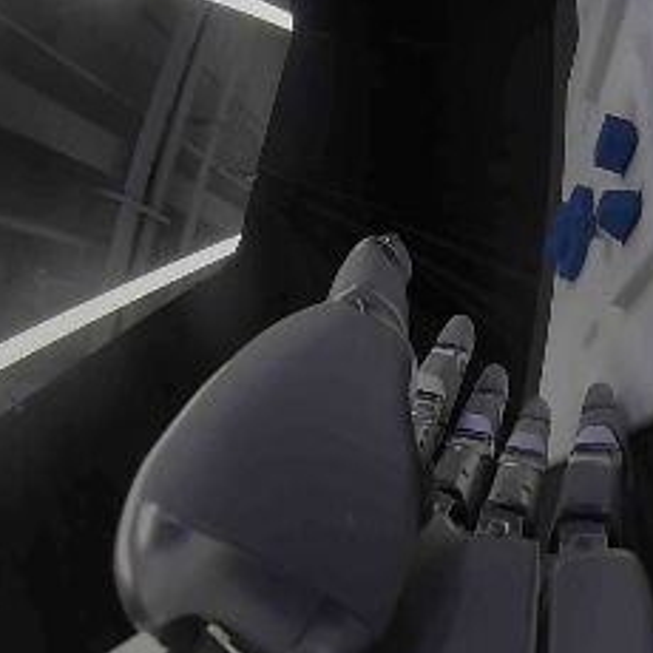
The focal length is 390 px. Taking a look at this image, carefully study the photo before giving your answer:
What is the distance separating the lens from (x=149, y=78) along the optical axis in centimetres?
206.7

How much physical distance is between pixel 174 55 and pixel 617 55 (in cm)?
244.6

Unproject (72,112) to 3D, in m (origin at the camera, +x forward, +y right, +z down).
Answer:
(1.745, -1.433, -0.918)

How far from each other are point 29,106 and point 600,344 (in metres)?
2.36

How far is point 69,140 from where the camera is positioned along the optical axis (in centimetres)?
179.0

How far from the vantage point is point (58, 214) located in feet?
6.18

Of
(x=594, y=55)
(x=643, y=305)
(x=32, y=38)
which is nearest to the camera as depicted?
(x=643, y=305)

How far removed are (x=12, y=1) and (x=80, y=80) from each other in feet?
1.75

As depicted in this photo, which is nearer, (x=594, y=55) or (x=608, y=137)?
(x=608, y=137)

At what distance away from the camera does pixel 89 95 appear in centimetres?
179.5

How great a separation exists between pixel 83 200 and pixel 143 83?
0.69 m

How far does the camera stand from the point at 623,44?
16.5 cm

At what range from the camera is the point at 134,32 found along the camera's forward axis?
1880 millimetres

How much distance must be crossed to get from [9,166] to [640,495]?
239.6 centimetres

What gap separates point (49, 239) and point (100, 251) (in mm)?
356

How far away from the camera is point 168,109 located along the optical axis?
2136 mm

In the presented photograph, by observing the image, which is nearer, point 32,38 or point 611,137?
point 611,137

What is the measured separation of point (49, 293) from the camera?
2000 millimetres

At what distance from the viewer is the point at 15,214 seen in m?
1.67

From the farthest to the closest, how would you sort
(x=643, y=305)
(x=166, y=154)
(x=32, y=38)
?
1. (x=166, y=154)
2. (x=32, y=38)
3. (x=643, y=305)

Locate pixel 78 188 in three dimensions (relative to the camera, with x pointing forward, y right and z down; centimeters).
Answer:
(193.3, -146.4, -61.0)

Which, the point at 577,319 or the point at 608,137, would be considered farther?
the point at 577,319

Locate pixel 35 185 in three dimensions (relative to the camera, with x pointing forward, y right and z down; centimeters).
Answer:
(171.2, -160.8, -57.2)
